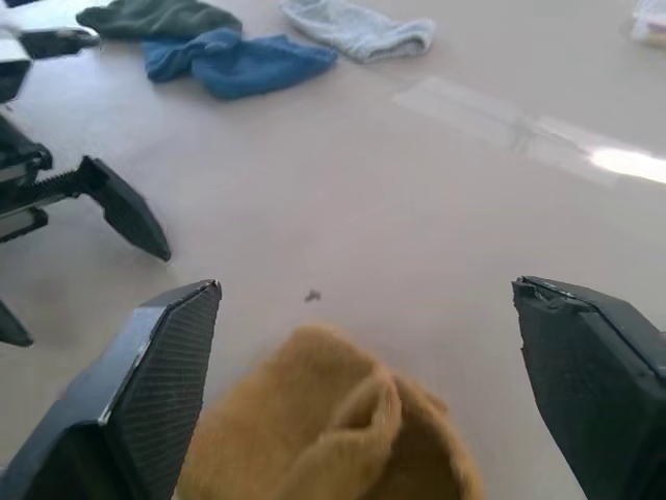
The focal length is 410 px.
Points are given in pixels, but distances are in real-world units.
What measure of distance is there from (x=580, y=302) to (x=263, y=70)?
0.325 meters

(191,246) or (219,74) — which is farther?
(219,74)

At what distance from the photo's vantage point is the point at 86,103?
0.342 meters

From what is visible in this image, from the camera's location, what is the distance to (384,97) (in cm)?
32.4

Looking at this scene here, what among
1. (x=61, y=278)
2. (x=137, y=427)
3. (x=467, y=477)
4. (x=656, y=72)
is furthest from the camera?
(x=656, y=72)

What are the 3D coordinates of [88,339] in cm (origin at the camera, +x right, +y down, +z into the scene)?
(-11.2, 4.3, 19.3)

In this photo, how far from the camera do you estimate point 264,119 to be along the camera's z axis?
31.2cm

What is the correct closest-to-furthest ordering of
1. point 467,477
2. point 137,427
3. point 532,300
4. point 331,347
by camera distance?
point 137,427 → point 532,300 → point 467,477 → point 331,347

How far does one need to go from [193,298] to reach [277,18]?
435mm

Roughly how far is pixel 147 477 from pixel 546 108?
1.110ft

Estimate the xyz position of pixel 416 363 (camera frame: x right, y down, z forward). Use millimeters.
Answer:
(38, 49, 175)

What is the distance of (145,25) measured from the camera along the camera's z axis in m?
0.405

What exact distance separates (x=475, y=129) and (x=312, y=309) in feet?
0.607

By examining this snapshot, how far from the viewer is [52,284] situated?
0.215 metres

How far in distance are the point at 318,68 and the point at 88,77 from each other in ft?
0.697

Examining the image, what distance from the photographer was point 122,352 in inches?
2.59

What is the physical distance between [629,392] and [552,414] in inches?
0.95

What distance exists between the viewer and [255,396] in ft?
0.516

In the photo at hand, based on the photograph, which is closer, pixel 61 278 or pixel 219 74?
pixel 61 278

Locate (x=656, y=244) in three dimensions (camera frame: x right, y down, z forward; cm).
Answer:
(17.5, -0.2, 21.5)

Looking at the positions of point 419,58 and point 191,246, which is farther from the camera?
point 419,58

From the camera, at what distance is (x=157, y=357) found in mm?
68

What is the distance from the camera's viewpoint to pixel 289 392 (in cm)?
15.9
